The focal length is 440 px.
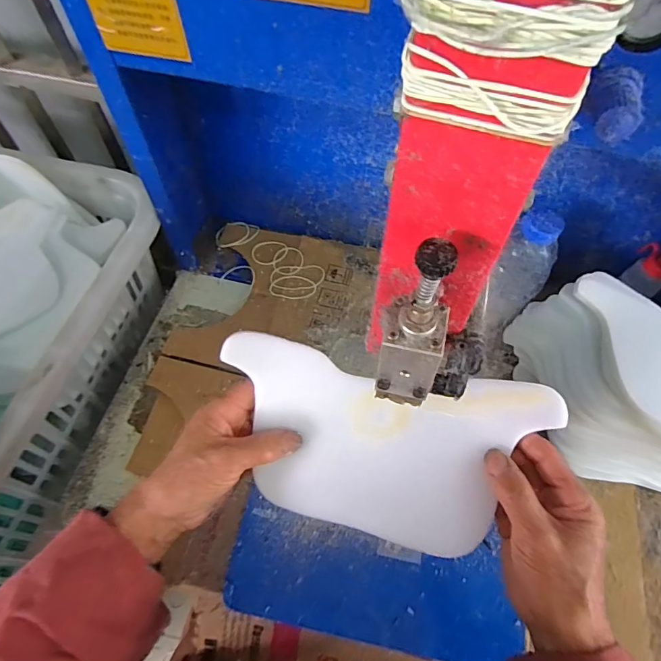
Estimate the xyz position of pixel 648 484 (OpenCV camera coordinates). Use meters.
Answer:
(0.375, 0.181, 0.520)

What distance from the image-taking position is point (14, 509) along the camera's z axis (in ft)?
1.637

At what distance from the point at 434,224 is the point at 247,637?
48.2 cm

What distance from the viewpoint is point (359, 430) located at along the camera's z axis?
1.139ft

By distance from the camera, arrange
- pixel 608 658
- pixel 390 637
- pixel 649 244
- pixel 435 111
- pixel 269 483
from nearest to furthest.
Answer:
pixel 435 111 → pixel 608 658 → pixel 269 483 → pixel 390 637 → pixel 649 244

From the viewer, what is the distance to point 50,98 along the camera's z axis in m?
0.694

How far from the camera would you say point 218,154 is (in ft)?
1.987

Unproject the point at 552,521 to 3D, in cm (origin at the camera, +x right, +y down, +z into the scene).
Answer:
(14.9, 12.8, 29.7)

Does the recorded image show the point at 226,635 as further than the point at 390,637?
Yes

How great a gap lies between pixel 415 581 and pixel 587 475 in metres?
0.232

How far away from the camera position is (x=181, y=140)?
0.583 m

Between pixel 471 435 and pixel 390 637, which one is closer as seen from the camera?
pixel 471 435

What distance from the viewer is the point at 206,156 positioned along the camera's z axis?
2.020 feet

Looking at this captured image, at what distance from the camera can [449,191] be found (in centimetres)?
19.2

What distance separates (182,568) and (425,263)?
430 millimetres

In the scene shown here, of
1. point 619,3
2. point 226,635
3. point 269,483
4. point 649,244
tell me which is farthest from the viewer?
point 649,244

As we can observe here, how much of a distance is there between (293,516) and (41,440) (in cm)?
30.5

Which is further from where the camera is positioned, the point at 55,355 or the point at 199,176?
the point at 199,176

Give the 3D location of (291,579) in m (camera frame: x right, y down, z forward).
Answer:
(-0.039, 0.254, 0.459)

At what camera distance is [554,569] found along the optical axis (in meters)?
0.283

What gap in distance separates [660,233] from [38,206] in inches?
30.25

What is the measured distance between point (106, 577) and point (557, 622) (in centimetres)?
28.8

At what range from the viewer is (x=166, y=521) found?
1.066 feet
